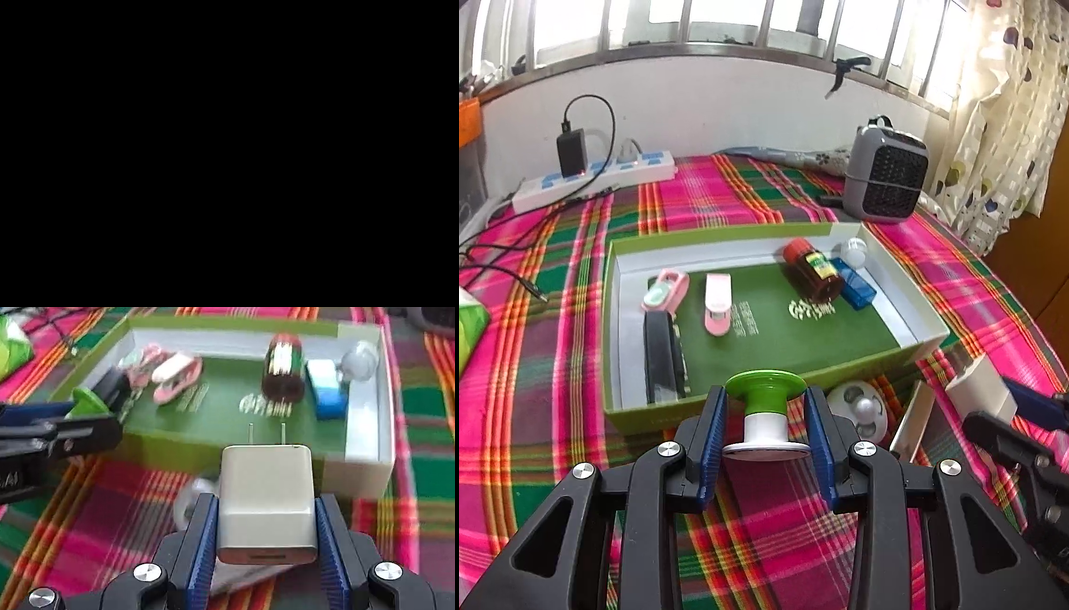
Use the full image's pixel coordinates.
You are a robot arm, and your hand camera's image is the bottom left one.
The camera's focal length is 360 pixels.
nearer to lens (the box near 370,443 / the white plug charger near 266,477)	white plug charger
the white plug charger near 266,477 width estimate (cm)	3.1
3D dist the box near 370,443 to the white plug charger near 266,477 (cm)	13.4
